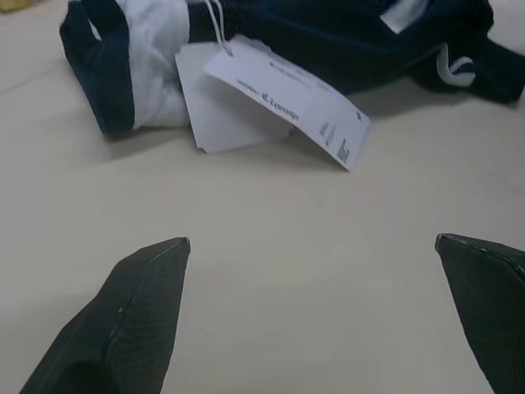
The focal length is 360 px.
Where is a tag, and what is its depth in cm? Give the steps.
Position in the image: (286, 89)
Edge pixels: (233, 55), (362, 144)
Size in the image = sqrt((362 - 233)**2 + (144 - 55)**2) = 157 px
Real size ~ 10.2 cm
Depth = focal length * real size / size in the image = 360 * 10.2 / 157 = 23.4 cm
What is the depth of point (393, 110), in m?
0.29
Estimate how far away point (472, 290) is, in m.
0.09
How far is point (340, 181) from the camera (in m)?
0.23
